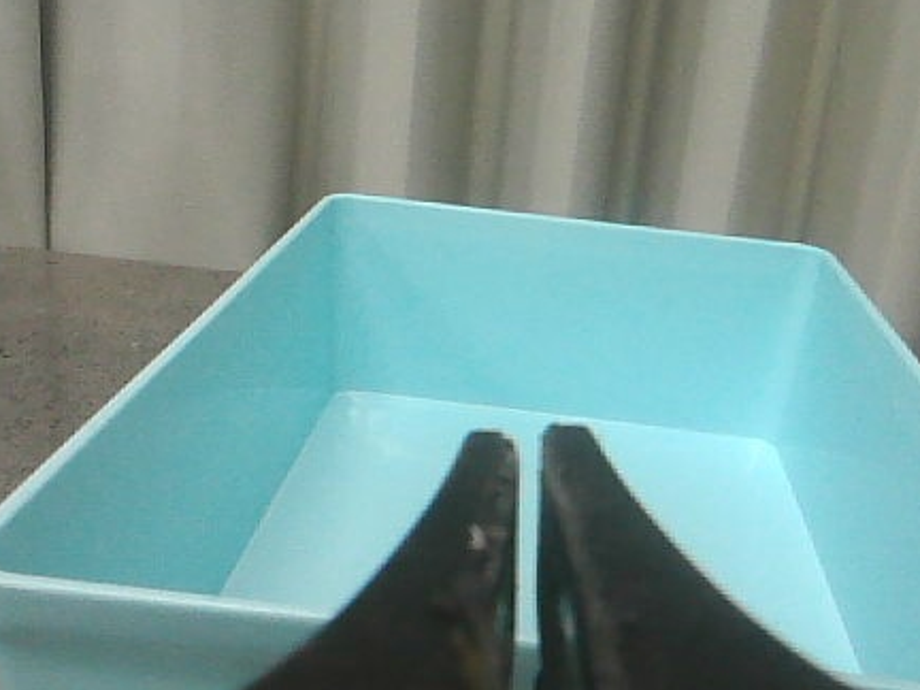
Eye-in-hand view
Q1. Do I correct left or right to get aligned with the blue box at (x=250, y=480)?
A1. I'm going with left.

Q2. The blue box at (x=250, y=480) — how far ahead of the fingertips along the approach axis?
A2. 240 mm or so.

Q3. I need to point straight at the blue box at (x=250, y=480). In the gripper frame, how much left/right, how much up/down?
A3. Move 99 mm to the left and 143 mm down.

